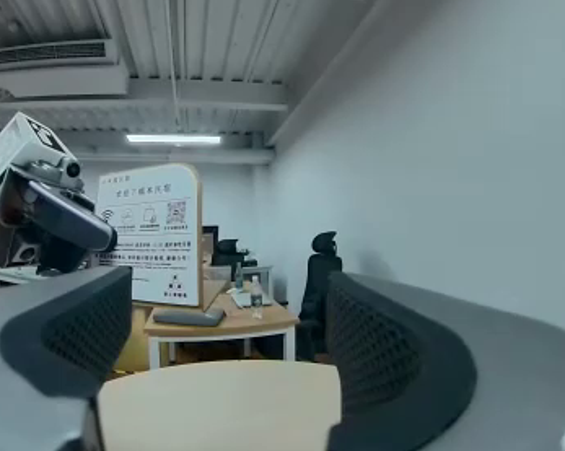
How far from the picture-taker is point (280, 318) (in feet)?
4.560

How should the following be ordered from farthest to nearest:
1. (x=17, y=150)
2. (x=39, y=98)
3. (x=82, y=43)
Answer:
1. (x=39, y=98)
2. (x=82, y=43)
3. (x=17, y=150)

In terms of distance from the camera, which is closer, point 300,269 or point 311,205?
point 311,205

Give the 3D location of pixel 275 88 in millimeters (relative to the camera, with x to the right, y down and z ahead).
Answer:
(-25, -1526, 2508)

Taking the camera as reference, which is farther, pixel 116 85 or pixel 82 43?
pixel 116 85

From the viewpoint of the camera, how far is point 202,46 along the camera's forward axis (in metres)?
1.757

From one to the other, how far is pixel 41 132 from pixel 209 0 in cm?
188.8

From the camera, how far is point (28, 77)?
1.197 m

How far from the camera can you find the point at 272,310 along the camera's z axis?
152.6cm

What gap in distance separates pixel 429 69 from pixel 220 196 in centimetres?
352.1

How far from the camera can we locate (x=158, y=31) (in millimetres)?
1444

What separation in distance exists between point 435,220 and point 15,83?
355.3 cm

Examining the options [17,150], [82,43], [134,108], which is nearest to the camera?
[17,150]

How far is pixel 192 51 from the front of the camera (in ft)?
5.891

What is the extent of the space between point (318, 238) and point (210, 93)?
1822mm

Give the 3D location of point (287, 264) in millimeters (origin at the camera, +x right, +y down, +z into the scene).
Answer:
(71, 536, 3523)

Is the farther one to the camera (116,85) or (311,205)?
(311,205)

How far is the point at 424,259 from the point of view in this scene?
142.9 cm

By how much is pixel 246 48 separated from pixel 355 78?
3.476 feet

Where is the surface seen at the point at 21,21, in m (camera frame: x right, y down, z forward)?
(-2.121, -1.545, 0.830)

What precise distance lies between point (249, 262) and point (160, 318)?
7.399 feet

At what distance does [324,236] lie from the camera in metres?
1.952

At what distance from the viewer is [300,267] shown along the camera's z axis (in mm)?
3122
